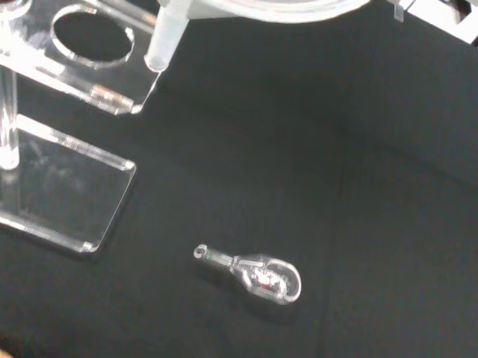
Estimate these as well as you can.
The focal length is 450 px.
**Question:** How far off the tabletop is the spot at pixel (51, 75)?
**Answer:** approximately 18.1 cm

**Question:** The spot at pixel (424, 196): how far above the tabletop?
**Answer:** approximately 0.0 cm

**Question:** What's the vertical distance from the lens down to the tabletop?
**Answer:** approximately 38.8 cm

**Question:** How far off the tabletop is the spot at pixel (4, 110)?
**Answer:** approximately 8.0 cm

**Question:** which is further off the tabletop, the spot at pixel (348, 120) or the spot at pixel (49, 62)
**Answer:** the spot at pixel (49, 62)

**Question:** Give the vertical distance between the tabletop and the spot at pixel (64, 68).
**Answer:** approximately 18.4 cm

